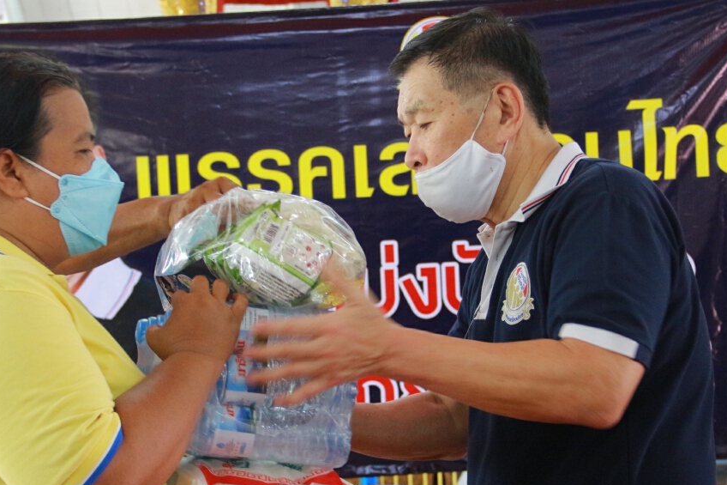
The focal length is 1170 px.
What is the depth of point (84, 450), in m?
1.570
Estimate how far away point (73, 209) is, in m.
1.889
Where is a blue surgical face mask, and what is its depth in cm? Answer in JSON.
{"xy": [85, 205], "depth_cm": 191.2}
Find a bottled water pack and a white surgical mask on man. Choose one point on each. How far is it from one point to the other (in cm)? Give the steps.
Bottled water pack: pixel (257, 409), depth ~ 188.9 cm
White surgical mask on man: pixel (463, 180), depth ~ 215.7 cm
Gap across the image ~ 53.6 cm
Depth gap = 215.7 - 188.9 = 26.8 cm
Distance = sqrt(gap across the image**2 + depth gap**2) = sqrt(53.6**2 + 26.8**2) = 59.9 cm
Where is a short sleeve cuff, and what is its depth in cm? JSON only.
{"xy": [82, 477], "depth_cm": 157.8}
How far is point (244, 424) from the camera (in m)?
1.871
